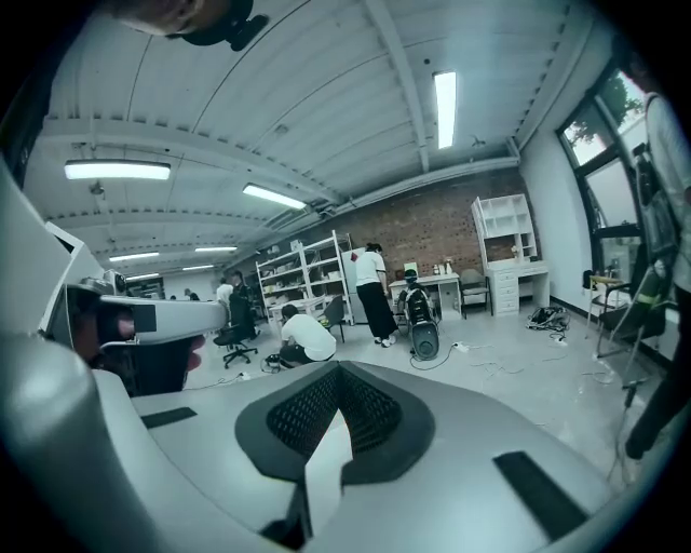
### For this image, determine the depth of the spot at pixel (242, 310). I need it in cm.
237.6 centimetres

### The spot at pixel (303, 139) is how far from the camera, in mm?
1542 millimetres

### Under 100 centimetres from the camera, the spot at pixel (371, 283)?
No

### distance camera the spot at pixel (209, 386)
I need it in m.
1.495 metres

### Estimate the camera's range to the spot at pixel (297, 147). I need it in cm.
164.4 centimetres

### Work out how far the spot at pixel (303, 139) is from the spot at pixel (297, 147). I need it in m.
0.144 metres

